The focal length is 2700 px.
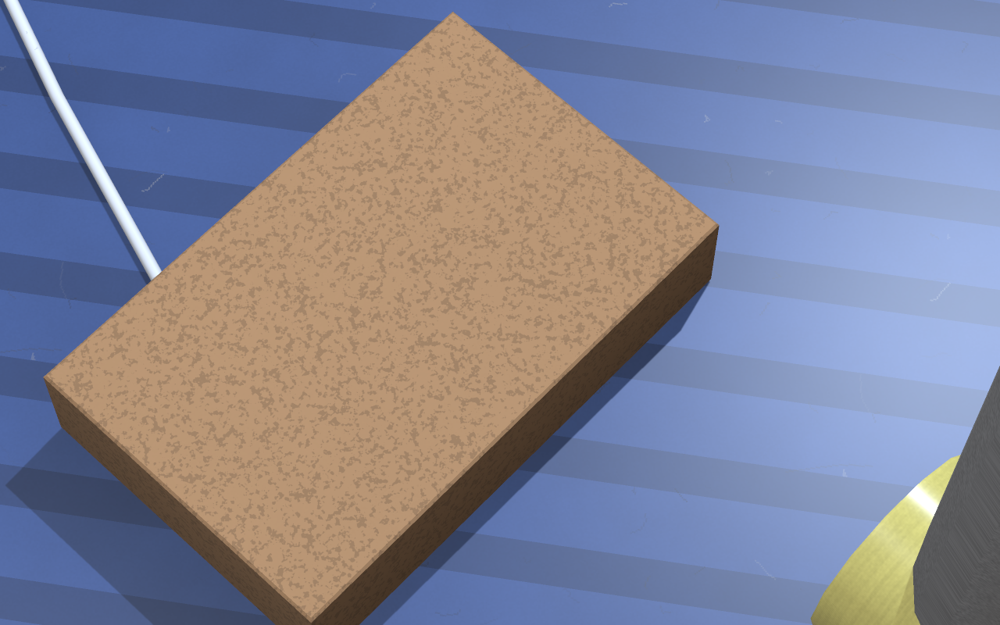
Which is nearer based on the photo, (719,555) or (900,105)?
(719,555)

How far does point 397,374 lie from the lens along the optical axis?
2.400ft

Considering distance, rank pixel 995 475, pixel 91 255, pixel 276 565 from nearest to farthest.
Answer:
pixel 995 475, pixel 276 565, pixel 91 255

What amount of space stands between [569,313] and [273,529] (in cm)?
10.1

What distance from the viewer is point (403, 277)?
0.74 metres

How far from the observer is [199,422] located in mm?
725

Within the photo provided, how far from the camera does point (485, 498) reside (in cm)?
75.0

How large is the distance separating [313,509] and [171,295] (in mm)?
75

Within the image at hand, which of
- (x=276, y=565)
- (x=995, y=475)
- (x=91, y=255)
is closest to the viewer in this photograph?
(x=995, y=475)

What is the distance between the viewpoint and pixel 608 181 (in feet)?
2.49

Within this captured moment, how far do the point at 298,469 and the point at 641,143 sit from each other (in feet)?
0.52

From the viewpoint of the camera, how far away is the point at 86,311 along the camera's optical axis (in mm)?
779

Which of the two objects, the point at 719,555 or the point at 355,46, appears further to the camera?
the point at 355,46

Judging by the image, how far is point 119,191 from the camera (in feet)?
2.61

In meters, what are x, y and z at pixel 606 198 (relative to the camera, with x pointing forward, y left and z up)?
(0.756, -0.030, 0.032)

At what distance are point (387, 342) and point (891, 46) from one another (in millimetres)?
192

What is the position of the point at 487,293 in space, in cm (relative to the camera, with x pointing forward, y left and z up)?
(74.2, 0.3, 0.5)

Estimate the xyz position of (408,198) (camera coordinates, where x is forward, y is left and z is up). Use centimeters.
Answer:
(75.6, 2.6, 3.2)

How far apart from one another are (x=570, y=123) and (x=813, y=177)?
0.08 metres

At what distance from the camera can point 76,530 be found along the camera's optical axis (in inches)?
29.47

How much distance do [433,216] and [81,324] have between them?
0.357 feet

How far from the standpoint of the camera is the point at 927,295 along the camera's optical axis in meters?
0.78
